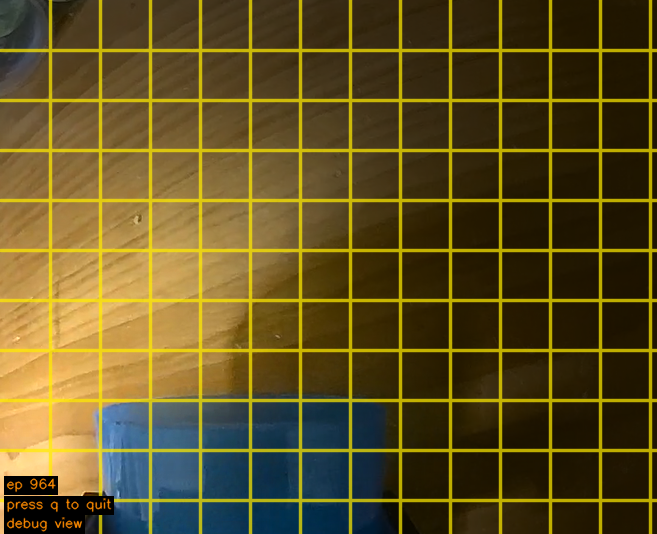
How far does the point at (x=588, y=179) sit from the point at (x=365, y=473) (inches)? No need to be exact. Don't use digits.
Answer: Four inches.
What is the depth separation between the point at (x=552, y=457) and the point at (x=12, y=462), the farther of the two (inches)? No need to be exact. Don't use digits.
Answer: Three inches.
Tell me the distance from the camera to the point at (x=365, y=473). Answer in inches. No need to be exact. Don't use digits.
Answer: Three inches.
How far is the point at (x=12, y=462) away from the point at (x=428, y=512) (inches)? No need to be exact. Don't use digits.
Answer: Eight inches.
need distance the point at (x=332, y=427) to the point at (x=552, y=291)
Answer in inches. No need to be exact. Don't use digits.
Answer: Three inches.
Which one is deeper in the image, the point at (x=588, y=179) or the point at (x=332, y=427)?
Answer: The point at (x=588, y=179).
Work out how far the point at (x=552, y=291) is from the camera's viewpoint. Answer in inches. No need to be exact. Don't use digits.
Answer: Five inches.
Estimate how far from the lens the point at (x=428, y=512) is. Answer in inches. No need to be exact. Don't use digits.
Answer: Four inches.
